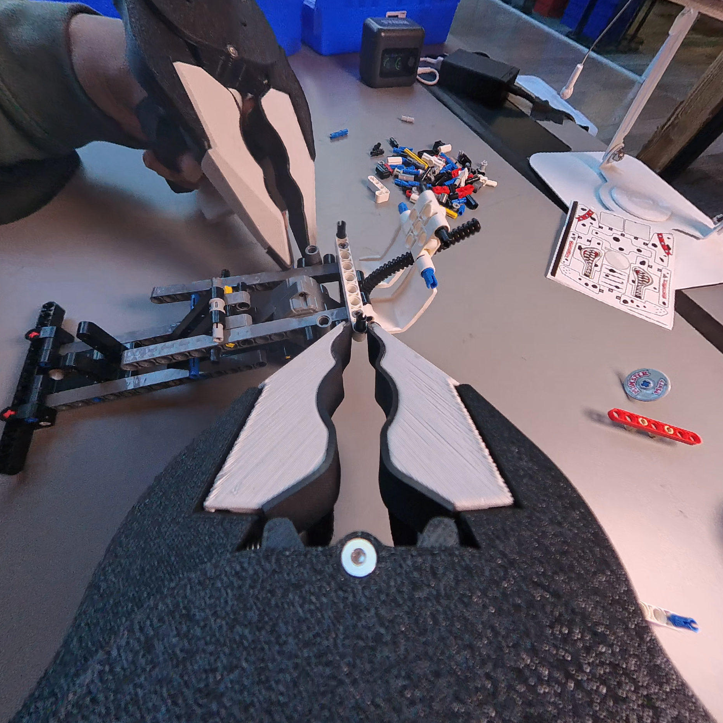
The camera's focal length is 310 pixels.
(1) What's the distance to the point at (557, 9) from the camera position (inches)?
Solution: 137.3 in
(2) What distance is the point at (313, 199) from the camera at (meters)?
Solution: 0.188 m
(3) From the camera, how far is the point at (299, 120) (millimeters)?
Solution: 189 mm
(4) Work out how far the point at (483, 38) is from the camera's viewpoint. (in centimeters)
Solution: 290.4 cm
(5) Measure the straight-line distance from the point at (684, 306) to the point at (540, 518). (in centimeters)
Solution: 33.5 cm
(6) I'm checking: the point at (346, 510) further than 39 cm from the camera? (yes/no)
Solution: no
